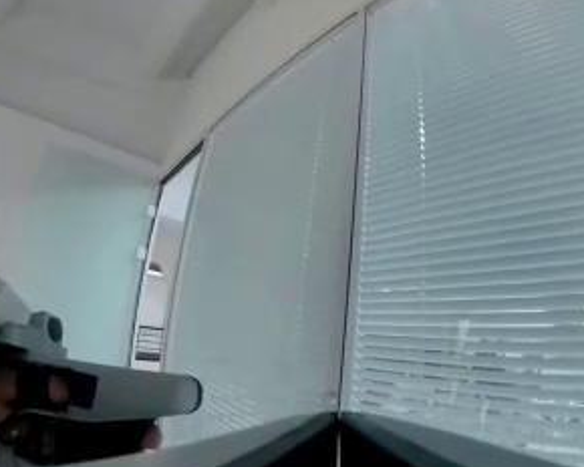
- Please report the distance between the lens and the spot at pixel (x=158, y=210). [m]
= 2.434
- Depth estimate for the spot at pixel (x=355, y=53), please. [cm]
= 96.7
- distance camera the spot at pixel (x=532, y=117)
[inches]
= 17.8
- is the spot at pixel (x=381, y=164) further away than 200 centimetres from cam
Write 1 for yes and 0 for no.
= 0
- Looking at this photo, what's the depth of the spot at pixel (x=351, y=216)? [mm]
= 746
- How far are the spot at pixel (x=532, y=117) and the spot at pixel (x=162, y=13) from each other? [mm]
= 2830
